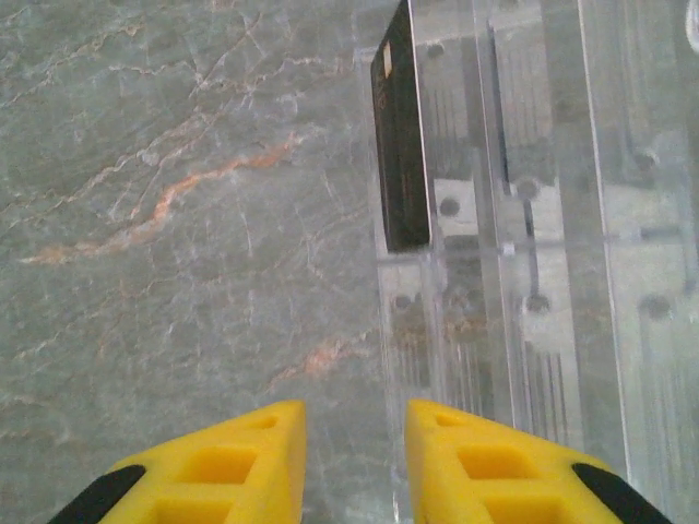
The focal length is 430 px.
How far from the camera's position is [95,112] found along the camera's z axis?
0.757ft

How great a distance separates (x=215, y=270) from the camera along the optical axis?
0.699 feet

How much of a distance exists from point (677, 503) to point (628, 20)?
19.2 cm

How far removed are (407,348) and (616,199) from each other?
0.347 ft

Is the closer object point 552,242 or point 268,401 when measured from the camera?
point 552,242

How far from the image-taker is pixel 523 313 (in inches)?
7.03

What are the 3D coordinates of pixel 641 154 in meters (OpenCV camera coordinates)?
(0.115, -0.041, 0.168)

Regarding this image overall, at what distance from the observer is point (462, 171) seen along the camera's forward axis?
0.18 m

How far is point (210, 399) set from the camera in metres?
0.21

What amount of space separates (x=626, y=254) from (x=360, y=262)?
109mm

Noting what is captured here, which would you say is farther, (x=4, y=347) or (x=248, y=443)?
(x=4, y=347)

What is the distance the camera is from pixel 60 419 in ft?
0.77

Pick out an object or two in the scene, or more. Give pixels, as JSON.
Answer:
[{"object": "clear ridged tray", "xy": [546, 274]}]

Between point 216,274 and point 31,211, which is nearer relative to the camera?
point 216,274

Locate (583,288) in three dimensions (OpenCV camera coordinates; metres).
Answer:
(0.094, 0.012, 0.173)

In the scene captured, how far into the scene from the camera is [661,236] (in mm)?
167

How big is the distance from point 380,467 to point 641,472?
105 mm

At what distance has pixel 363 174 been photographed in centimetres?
19.5
